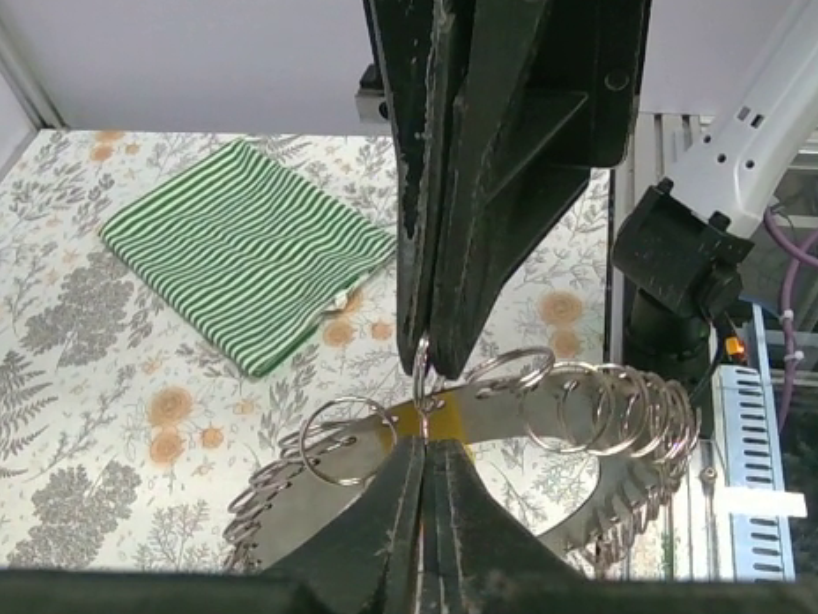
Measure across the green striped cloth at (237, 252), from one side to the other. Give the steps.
Actual span ≈ 19.5 cm
Edge pixels: (180, 314), (306, 178)
Apparent span = √((306 - 180)² + (314 - 178)²) = 185 px
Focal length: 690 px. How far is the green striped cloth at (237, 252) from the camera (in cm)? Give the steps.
Distance from the camera = focal length × actual span / apparent span = 690 × 19.5 / 185 = 72.7 cm
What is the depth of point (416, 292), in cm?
14.1
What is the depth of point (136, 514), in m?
0.539
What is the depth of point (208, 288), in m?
0.661
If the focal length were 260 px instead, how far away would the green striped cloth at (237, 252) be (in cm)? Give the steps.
Distance from the camera = focal length × actual span / apparent span = 260 × 19.5 / 185 = 27.4 cm
